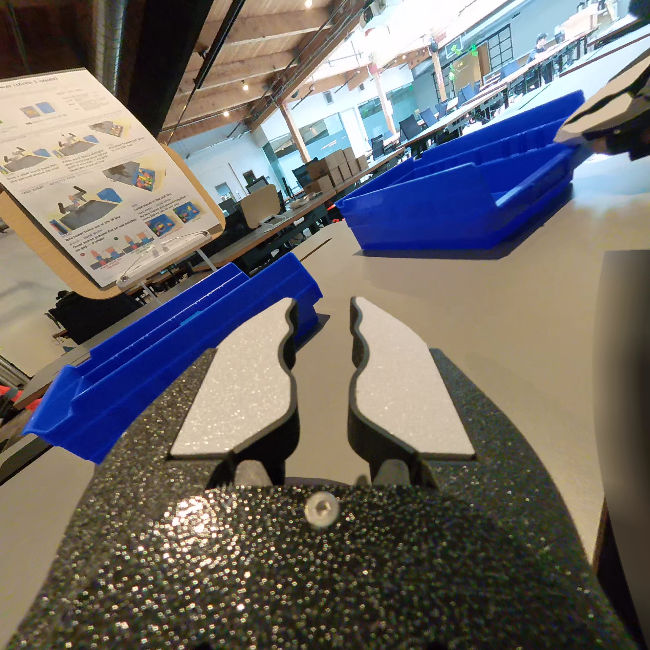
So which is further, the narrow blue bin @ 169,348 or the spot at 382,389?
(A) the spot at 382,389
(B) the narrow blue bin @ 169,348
B
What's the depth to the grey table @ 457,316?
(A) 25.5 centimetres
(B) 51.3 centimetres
A
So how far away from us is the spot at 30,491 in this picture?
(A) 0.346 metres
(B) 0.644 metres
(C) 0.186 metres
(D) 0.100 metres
A
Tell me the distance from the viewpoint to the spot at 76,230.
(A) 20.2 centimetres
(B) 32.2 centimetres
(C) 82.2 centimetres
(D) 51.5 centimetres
D
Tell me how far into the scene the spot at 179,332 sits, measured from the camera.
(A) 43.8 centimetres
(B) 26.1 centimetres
B
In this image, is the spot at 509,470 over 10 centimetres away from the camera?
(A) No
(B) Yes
A
